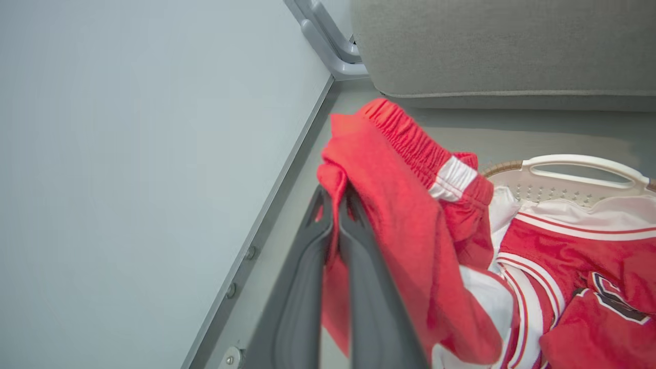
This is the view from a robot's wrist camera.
the spot at pixel (x=254, y=209) distance from viewpoint - 58.1 centimeters
nearer of the spot at pixel (x=576, y=271) and the spot at pixel (x=295, y=80) - the spot at pixel (x=576, y=271)
camera-to-spot at pixel (x=506, y=46) distance - 32.1 centimeters
viewer distance to the spot at pixel (x=222, y=177) - 51.0 centimeters
